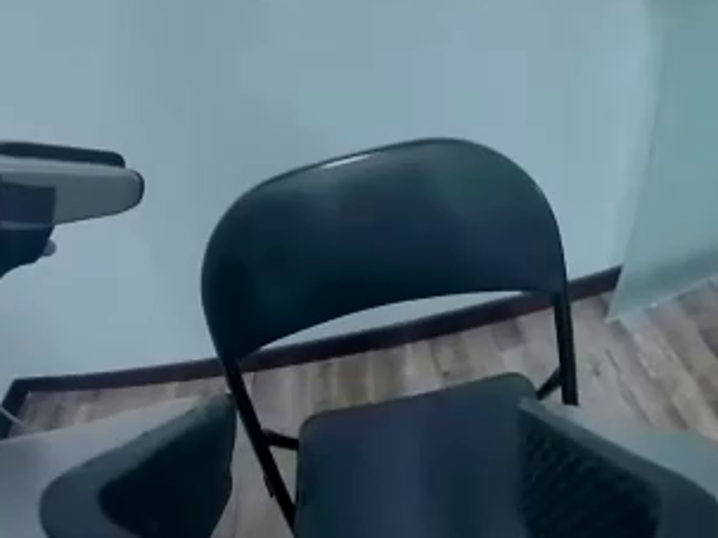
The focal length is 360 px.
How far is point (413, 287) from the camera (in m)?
0.41
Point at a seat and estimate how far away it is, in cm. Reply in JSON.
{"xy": [486, 233], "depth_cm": 39.9}
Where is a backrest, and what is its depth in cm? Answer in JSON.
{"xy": [430, 216], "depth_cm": 39.4}
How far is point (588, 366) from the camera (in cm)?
91.1
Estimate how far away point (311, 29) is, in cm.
57.9
